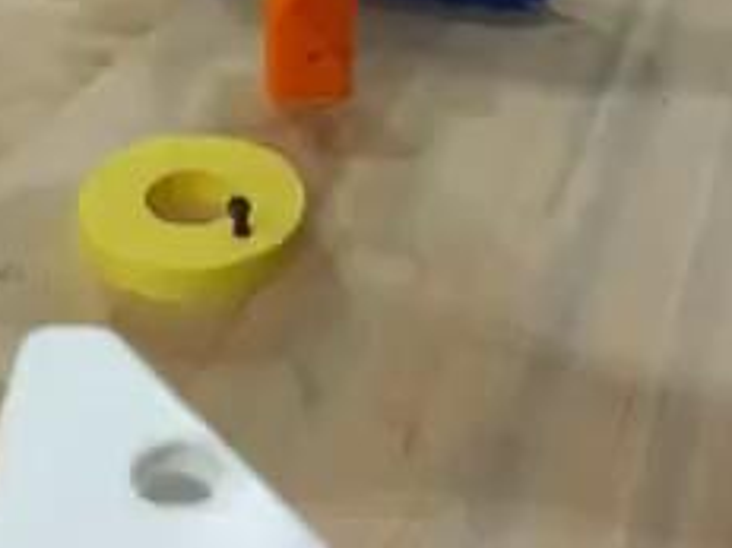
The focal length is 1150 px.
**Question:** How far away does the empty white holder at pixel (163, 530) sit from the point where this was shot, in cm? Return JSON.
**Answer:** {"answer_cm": 12.5}

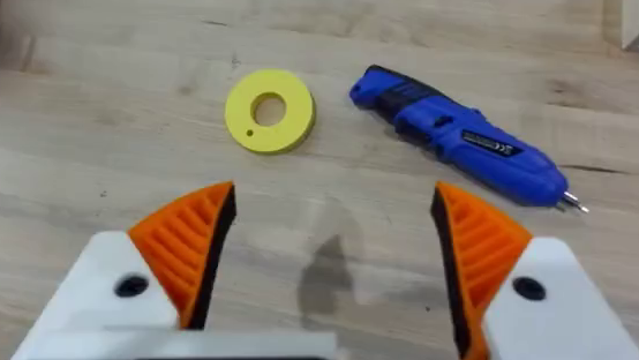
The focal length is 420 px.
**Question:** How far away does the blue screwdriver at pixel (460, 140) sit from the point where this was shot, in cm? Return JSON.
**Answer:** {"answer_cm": 36.7}

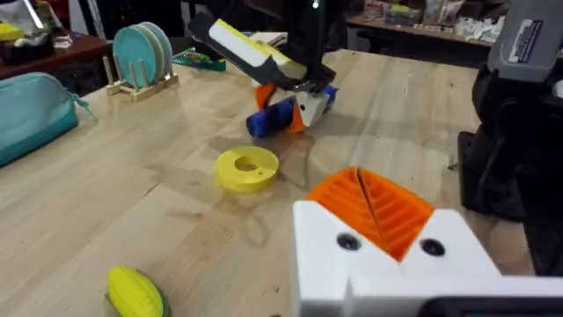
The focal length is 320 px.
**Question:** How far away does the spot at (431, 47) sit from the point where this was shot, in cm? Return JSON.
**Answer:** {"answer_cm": 188.6}

